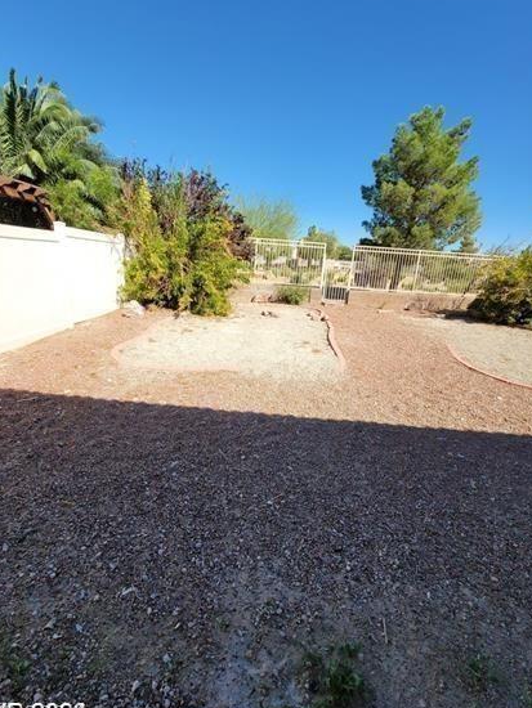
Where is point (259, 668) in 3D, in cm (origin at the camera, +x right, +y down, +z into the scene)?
(-3, 137, 153)

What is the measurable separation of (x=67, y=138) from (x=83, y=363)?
42.6 feet

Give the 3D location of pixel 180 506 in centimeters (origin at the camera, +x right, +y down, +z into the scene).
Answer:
(-61, 108, 245)

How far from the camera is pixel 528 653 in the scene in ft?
5.47

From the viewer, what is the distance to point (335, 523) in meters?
2.40

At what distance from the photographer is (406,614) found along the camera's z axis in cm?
181

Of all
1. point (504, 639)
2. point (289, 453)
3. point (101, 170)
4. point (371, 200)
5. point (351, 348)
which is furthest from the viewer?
point (371, 200)

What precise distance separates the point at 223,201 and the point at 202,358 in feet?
23.2

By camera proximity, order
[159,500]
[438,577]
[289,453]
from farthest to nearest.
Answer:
[289,453] → [159,500] → [438,577]

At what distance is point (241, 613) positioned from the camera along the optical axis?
5.76 ft

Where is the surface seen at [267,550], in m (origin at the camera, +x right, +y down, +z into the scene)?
(0.01, 1.22, 2.15)

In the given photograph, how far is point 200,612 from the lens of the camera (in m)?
1.74

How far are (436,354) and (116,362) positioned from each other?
6.05 meters

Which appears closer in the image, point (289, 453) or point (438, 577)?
point (438, 577)

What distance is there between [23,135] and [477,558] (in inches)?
690

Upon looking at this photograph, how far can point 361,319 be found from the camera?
35.3 ft

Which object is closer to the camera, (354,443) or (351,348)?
(354,443)

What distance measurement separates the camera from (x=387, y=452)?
3357 millimetres

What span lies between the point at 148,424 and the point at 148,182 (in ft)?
28.1

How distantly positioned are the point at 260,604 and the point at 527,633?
4.40 ft

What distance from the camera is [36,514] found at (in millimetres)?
2284

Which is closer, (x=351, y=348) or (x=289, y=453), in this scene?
(x=289, y=453)

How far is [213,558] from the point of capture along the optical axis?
206 cm
